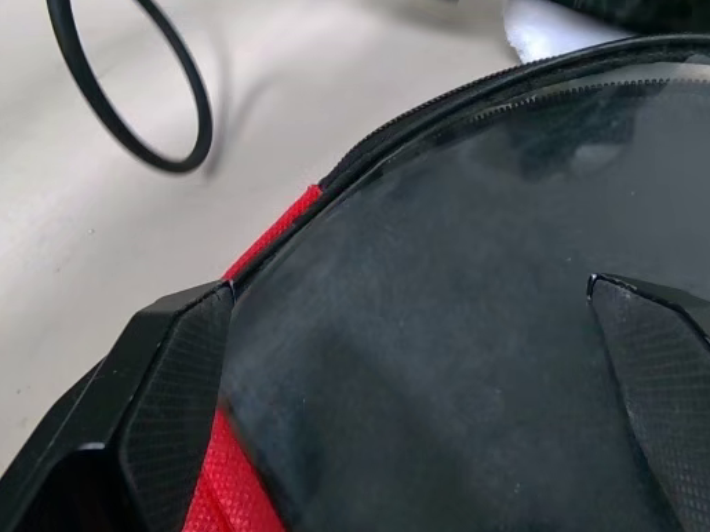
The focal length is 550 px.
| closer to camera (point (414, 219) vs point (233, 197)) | point (414, 219) |
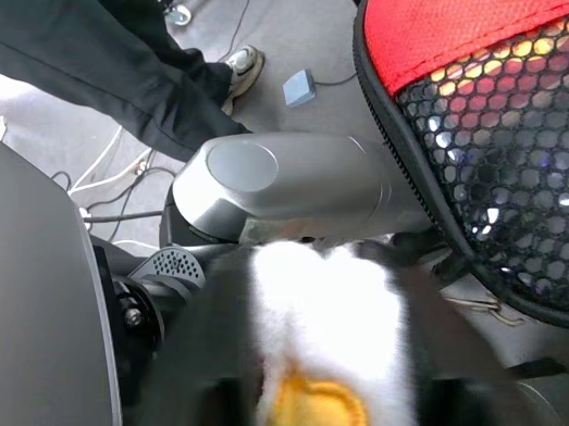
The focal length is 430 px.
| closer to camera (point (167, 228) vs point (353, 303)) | point (353, 303) |
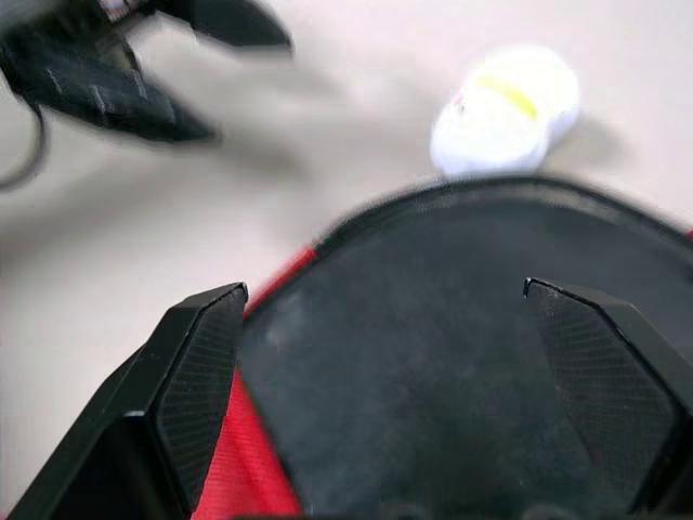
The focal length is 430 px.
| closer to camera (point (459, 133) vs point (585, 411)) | point (585, 411) |
